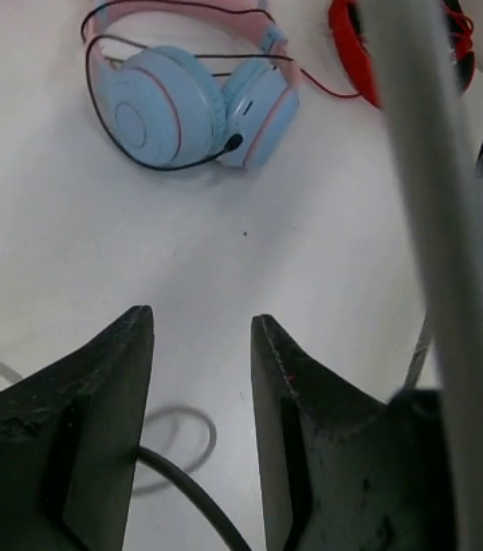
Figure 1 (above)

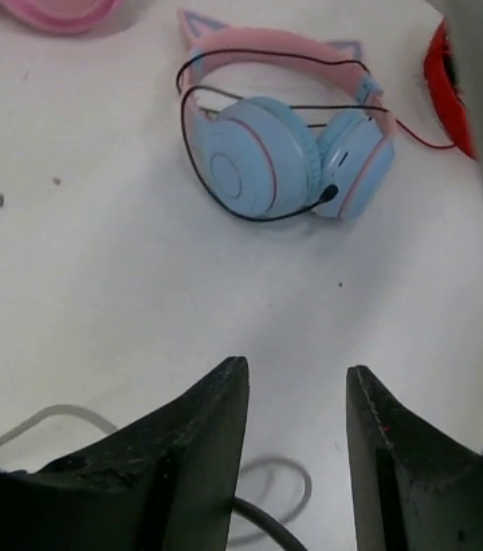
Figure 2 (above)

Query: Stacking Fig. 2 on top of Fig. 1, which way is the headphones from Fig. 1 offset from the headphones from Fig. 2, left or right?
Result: Left.
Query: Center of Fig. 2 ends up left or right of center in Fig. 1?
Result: Left.
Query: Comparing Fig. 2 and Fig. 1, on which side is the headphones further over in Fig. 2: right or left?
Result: Right.
